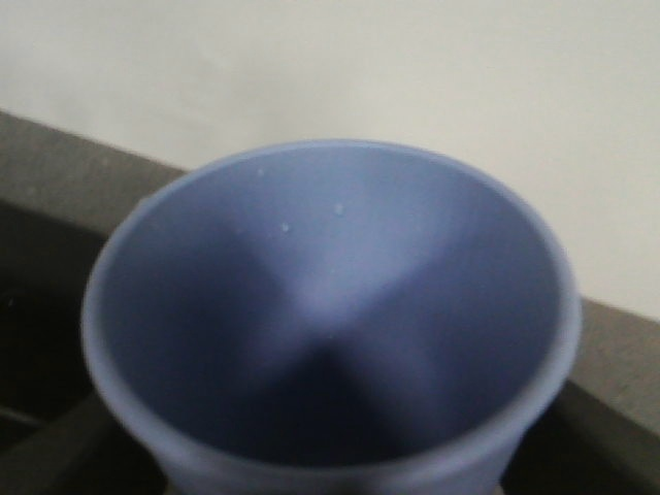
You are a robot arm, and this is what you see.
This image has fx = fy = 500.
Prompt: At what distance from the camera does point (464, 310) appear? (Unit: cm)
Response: 11.4 cm, roughly.

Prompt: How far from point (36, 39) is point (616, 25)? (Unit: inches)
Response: Close to 15.5 in.

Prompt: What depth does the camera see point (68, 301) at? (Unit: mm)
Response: Roughly 309 mm.

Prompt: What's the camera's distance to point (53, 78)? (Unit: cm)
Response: About 39.2 cm.

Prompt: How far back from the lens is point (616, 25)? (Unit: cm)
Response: I'd estimate 30.2 cm.

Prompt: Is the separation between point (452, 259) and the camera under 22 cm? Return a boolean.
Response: true

